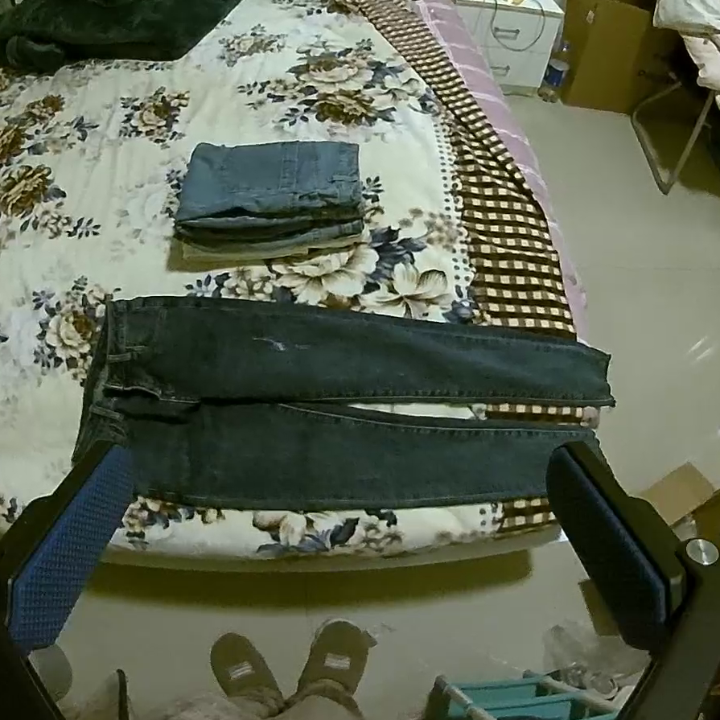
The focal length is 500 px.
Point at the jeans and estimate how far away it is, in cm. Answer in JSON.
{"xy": [224, 400], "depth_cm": 72.1}
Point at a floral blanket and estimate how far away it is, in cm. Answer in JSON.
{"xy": [31, 207], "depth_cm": 91.8}
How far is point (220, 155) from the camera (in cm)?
84.5
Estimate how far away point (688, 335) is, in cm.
136.2
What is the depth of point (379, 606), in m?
0.944
